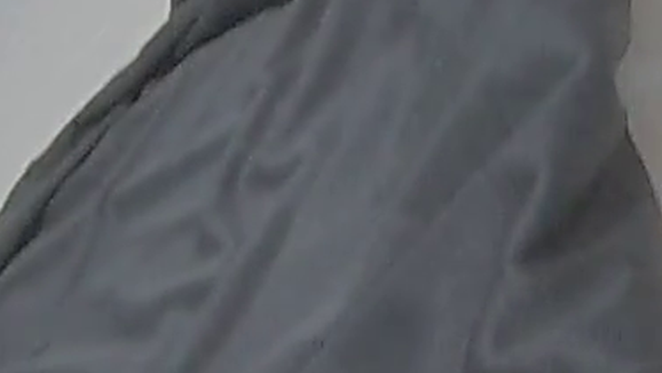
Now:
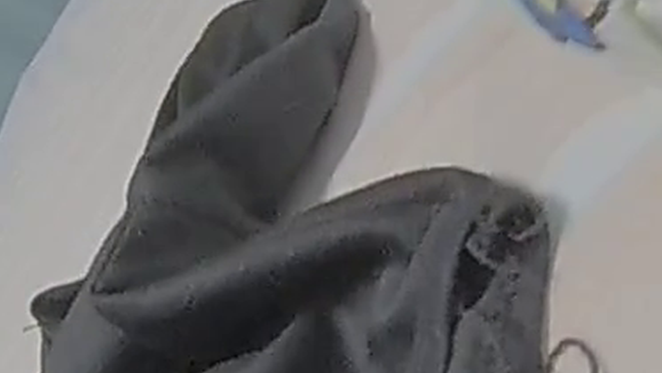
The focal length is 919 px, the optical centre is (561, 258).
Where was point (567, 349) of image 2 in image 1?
out of view
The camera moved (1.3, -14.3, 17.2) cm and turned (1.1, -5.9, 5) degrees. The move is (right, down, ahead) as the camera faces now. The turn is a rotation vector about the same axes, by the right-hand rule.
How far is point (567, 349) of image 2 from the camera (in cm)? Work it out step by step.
Match in image 1: out of view, so can't triangulate
Depth by eye ≈ 13.6 cm
